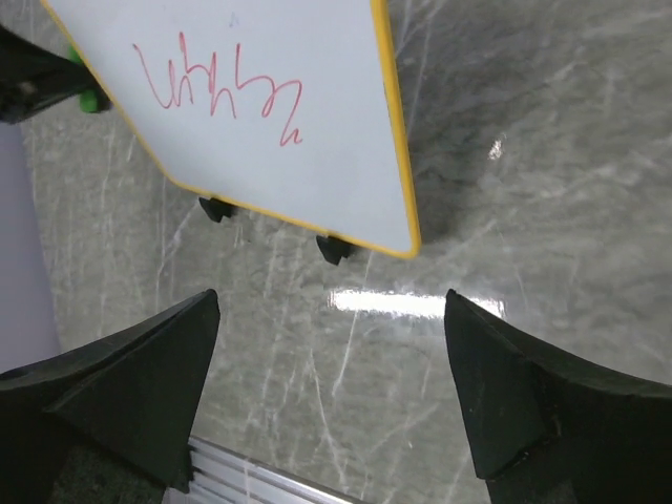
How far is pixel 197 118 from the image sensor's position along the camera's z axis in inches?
12.45

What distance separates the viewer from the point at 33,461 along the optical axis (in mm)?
64

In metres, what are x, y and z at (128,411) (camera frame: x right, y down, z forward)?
(-0.047, 0.035, 0.089)

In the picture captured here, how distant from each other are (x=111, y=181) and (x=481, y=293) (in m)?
0.498

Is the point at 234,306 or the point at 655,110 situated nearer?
the point at 655,110

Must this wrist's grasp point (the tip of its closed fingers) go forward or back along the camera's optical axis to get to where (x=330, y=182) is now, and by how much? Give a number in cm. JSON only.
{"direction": "forward", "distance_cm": 13.5}

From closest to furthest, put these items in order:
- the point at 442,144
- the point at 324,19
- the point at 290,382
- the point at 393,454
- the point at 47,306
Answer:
1. the point at 324,19
2. the point at 442,144
3. the point at 393,454
4. the point at 290,382
5. the point at 47,306

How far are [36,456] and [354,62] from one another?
19.0 cm

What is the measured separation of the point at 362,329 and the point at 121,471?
0.937 ft

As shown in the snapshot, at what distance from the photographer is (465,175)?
0.968 feet

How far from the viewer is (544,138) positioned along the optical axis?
26.4 cm

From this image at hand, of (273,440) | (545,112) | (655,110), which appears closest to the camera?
(655,110)

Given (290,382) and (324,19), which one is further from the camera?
(290,382)

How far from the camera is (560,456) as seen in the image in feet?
0.221

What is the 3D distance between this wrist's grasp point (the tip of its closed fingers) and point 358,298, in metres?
0.214

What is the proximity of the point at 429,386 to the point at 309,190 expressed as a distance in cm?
18.5

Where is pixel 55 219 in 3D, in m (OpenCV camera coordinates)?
(-0.470, -0.049, 0.663)

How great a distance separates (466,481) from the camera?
1.085ft

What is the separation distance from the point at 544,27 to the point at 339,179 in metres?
0.159

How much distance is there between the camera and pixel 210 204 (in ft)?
1.332

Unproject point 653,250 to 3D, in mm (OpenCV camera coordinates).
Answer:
(183, 0, 241)

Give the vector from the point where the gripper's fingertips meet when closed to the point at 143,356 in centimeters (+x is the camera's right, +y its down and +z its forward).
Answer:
(-4.1, 0.6, -5.5)

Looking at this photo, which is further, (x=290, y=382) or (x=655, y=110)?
(x=290, y=382)

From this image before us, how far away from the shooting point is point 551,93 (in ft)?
0.846

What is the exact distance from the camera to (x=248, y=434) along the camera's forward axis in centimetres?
47.3

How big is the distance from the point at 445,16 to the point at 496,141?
95mm

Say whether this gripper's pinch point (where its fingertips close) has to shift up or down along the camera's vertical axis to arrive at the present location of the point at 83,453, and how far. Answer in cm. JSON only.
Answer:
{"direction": "down", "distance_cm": 1.8}
